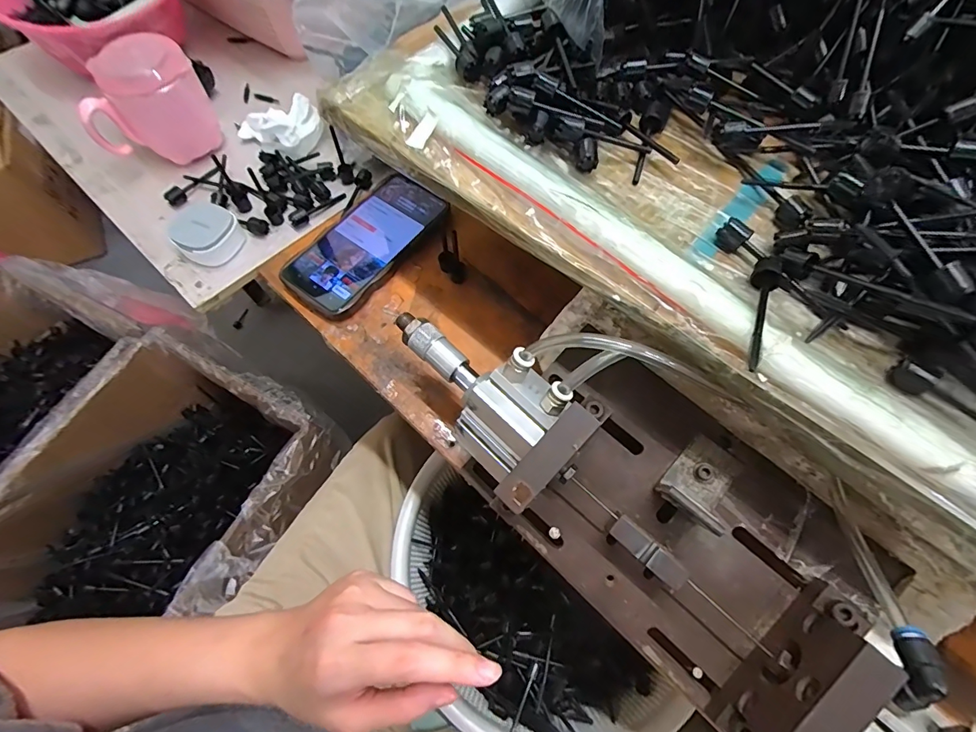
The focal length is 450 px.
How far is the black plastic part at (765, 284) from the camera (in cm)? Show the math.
Opposite edges: (780, 259), (748, 370)
Actual size parallel to the image plane ≈ 5.9 cm
Apparent size = √((780 − 748)² + (370 − 259)²) = 116 px
Depth = focal length × actual size ÷ apparent size = 450 × 5.9 ÷ 116 = 22.9 cm
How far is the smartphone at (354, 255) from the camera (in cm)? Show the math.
Opposite edges: (303, 302), (422, 187)
Actual size parallel to the image plane ≈ 15.9 cm
Apparent size = √((422 − 303)² + (302 − 187)²) = 165 px
Depth = focal length × actual size ÷ apparent size = 450 × 15.9 ÷ 165 = 43.4 cm
